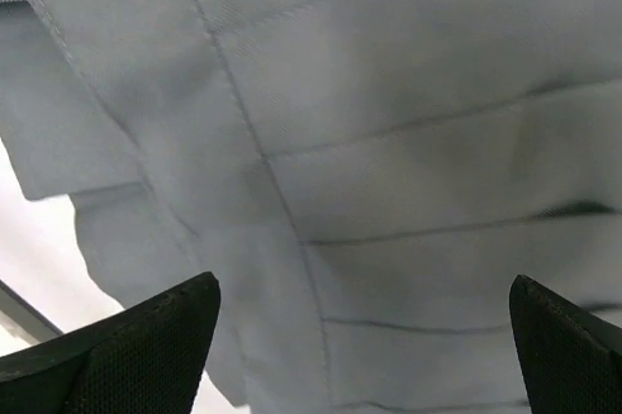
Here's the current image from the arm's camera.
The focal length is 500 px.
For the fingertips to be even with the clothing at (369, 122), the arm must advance 5cm.
